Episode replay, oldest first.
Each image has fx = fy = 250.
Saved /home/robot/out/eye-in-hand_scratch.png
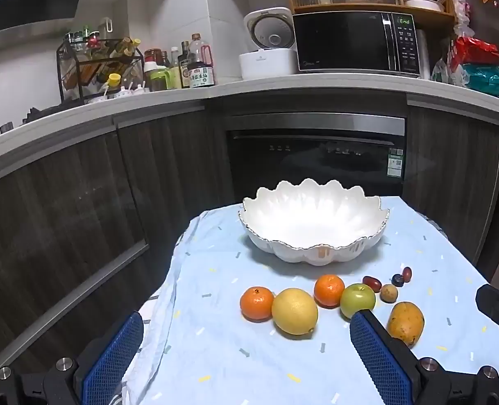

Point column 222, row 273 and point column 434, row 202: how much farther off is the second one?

about 20 cm

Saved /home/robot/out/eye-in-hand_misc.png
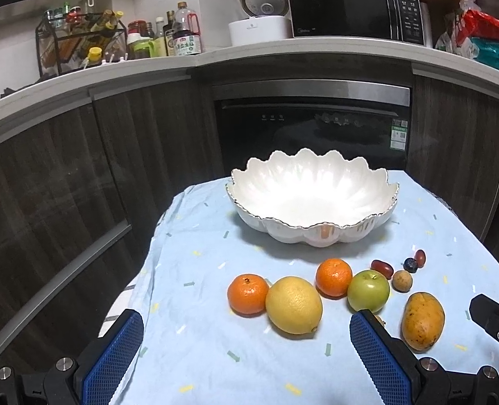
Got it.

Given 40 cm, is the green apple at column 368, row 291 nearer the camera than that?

yes

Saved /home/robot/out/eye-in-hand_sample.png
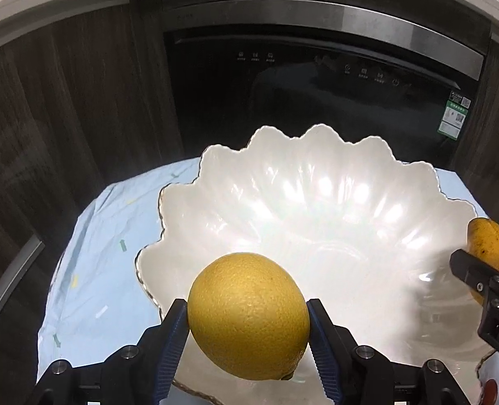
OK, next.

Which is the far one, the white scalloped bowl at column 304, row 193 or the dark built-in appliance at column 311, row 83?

the dark built-in appliance

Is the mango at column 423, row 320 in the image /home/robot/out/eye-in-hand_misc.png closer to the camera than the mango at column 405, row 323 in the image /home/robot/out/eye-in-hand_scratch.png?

yes

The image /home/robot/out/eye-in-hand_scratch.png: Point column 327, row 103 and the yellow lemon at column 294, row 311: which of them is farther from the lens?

point column 327, row 103

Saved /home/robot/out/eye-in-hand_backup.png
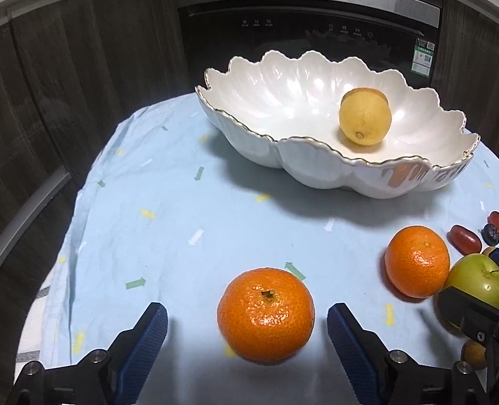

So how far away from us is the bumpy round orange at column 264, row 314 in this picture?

about 10 cm

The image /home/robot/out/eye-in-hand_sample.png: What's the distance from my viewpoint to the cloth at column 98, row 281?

about 19 cm

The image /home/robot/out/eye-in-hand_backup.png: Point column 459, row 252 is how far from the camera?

about 15 cm

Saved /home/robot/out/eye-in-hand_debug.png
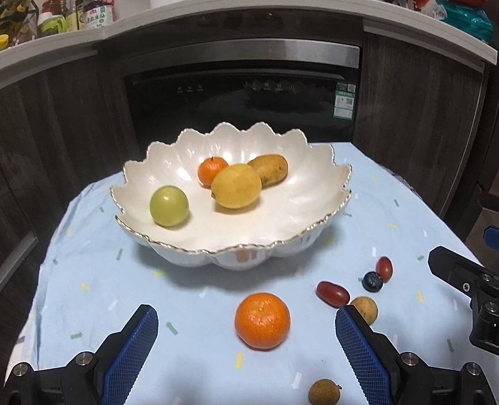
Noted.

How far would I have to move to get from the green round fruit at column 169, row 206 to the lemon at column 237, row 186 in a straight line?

about 8 cm

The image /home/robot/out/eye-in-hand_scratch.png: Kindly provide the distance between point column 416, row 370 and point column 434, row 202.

about 75 cm

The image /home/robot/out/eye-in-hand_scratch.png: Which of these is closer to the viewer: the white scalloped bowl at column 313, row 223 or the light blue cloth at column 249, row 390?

the light blue cloth

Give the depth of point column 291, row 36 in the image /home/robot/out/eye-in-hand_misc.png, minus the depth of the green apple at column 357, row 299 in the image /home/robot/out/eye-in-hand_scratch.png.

54 cm

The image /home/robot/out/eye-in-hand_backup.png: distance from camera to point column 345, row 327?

about 9 cm

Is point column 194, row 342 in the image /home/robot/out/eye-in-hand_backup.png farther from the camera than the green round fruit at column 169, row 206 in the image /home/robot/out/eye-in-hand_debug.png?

no

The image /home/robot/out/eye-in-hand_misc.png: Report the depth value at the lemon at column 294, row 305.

about 21 cm

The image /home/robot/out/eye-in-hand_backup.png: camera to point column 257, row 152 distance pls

about 17 cm

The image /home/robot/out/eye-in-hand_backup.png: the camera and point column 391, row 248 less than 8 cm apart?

no

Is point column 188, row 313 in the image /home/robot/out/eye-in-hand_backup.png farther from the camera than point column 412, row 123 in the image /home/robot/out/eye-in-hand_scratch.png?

no

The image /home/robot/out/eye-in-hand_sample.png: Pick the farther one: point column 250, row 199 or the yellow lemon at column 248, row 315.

point column 250, row 199

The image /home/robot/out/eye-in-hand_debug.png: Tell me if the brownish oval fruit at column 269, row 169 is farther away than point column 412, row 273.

yes

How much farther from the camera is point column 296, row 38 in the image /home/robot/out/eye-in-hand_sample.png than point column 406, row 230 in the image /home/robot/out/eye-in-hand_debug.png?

7 cm

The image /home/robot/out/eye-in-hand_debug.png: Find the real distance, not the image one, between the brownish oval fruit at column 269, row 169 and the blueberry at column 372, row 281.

about 20 cm

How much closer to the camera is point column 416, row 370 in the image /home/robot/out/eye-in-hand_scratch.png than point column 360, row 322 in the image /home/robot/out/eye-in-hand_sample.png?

11 cm

